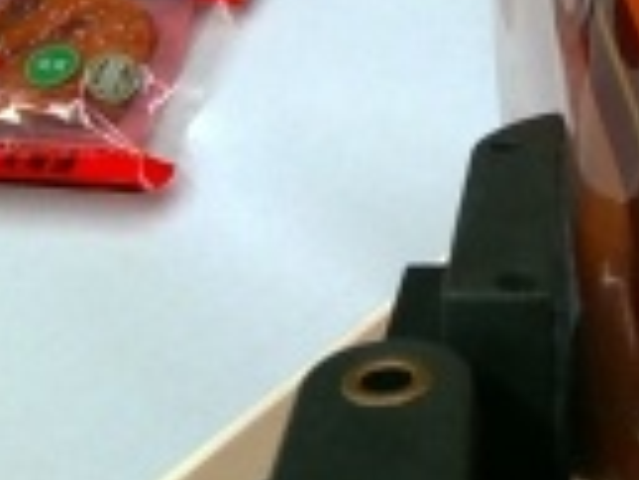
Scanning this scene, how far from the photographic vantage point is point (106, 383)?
1.078ft

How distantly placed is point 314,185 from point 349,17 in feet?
0.256

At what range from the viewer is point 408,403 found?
0.075m

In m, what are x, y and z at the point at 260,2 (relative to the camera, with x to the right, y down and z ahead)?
(-0.021, -0.089, 0.411)

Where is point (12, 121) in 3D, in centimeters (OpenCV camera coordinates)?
(-9.5, -3.9, 37.5)

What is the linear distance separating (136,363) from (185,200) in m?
0.057

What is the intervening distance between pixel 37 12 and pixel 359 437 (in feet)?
1.154

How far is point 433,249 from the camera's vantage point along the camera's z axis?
0.333 m

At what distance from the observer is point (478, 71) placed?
373 millimetres

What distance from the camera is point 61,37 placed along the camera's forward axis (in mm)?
387

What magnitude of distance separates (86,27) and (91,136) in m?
0.045

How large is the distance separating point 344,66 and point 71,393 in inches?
5.44

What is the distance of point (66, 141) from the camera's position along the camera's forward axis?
36.8 cm

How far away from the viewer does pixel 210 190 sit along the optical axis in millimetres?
363

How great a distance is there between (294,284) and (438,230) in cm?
4.6

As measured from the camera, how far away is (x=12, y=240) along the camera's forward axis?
14.42 inches

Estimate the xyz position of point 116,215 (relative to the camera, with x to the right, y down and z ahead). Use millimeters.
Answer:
(-61, -9, 364)

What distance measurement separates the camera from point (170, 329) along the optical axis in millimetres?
335
